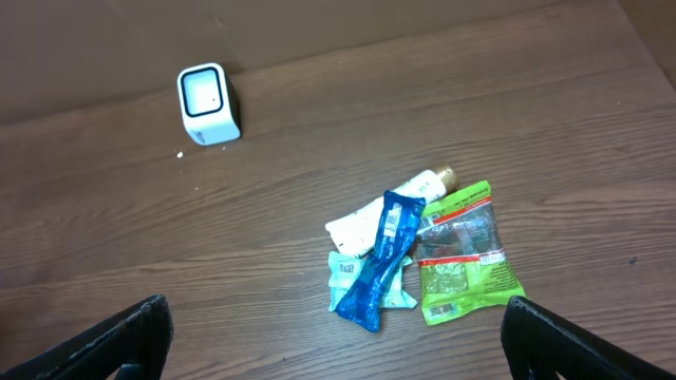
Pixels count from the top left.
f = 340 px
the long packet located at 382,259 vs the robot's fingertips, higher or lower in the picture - Higher
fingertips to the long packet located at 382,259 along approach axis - 315 mm
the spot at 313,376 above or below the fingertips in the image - Below
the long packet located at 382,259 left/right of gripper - Right
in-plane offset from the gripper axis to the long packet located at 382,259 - Right 63 mm / down 211 mm
